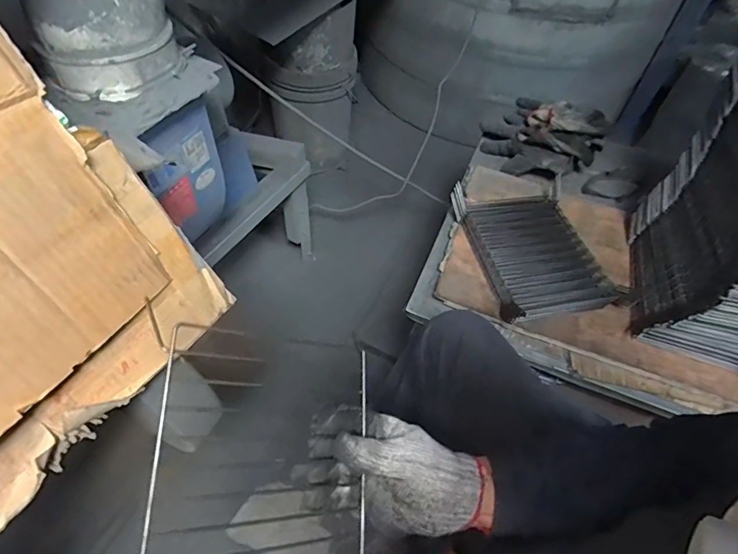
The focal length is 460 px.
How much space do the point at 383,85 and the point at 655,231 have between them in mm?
1353

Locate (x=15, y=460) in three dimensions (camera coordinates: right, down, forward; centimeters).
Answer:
(-25.8, 13.4, 33.5)

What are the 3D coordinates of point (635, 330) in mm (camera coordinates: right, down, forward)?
(437, 88, 752)

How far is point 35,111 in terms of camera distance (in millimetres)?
336

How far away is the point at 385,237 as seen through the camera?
1.403 m

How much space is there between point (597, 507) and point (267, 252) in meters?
1.182

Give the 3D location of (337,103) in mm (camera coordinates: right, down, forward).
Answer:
(-104, -568, 1502)

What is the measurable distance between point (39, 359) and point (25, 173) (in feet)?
0.437

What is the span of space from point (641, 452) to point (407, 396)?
0.339 meters

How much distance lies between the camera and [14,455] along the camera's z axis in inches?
13.16

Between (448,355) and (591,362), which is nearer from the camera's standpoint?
(448,355)

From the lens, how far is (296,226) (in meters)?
1.316

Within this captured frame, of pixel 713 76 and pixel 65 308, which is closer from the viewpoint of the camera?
pixel 65 308

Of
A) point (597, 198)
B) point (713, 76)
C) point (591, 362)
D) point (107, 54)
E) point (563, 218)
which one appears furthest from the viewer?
point (713, 76)

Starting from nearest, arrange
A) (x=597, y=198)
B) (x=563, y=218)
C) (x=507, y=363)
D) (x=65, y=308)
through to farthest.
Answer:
(x=65, y=308) → (x=507, y=363) → (x=563, y=218) → (x=597, y=198)

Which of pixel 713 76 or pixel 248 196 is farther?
pixel 713 76

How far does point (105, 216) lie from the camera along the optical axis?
37.1 cm

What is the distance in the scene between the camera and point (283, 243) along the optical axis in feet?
4.760

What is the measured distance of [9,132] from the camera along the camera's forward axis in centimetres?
32.3

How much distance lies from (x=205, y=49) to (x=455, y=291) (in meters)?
0.712

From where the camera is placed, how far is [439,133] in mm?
1789

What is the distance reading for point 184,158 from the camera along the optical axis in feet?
2.219

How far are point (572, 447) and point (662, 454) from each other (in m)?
0.079
